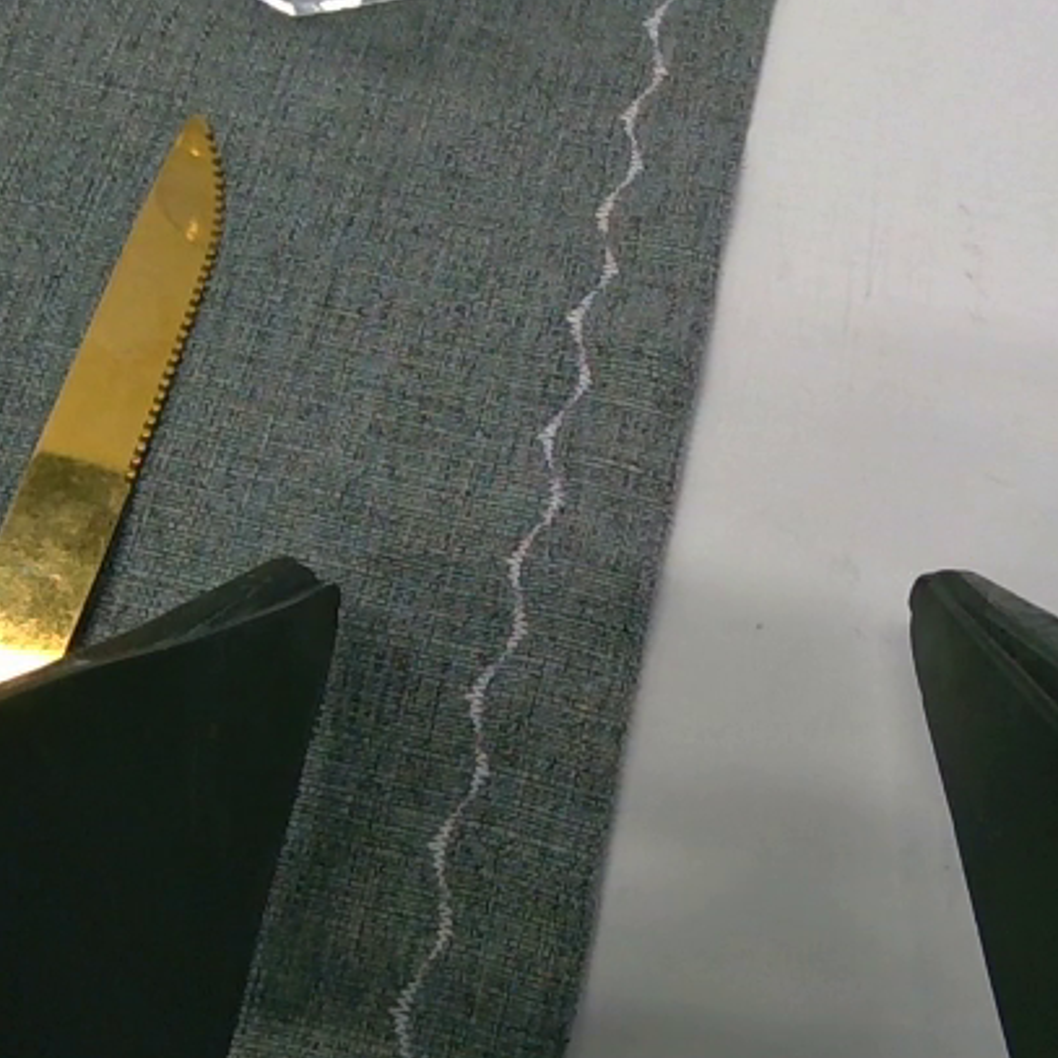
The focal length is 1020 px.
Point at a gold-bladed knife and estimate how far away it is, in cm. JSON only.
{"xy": [55, 536], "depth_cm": 16.2}
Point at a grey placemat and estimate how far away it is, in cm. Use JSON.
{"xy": [14, 37], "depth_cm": 18.8}
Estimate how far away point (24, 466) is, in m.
0.166
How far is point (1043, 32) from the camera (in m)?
0.208
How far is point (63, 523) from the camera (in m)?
0.162
